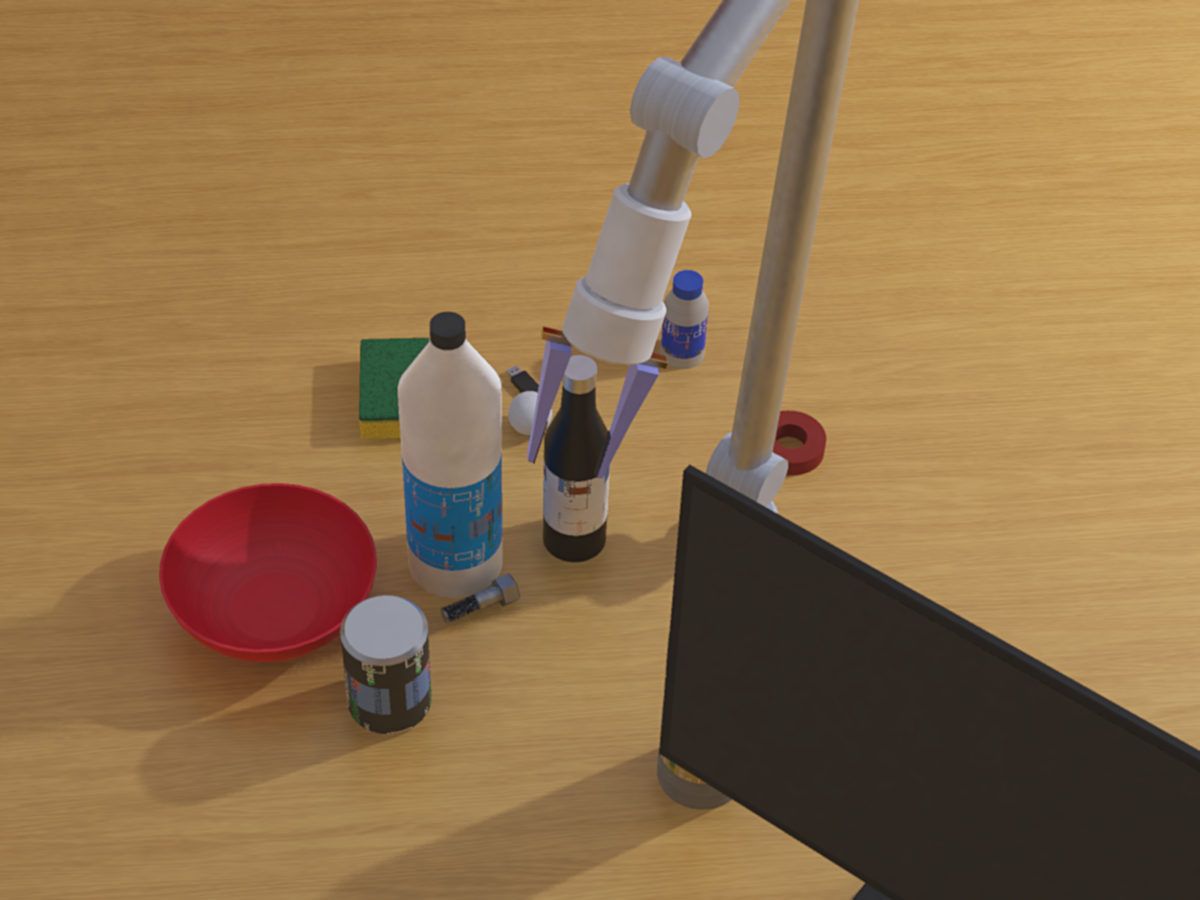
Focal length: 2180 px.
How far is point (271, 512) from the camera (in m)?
2.02
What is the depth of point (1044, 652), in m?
1.98
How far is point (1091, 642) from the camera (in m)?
1.99
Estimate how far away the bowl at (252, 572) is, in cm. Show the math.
Real size ≈ 19.1 cm
Opposite edges: (159, 572), (375, 572)
Apparent size = 375 − 159 = 216 px
Distance = focal length × real size / apparent size = 2180 × 19.1 / 216 = 192.8 cm
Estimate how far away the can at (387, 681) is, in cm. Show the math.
Real size ≈ 12.4 cm
Opposite edges: (381, 595), (392, 733)
Apparent size = √((392 − 381)² + (733 − 595)²) = 138 px
Distance = focal length × real size / apparent size = 2180 × 12.4 / 138 = 195.9 cm
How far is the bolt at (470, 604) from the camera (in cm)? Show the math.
Real size ≈ 7.4 cm
Opposite edges: (442, 617), (516, 585)
Apparent size = √((516 − 442)² + (617 − 585)²) = 81 px
Distance = focal length × real size / apparent size = 2180 × 7.4 / 81 = 199.2 cm
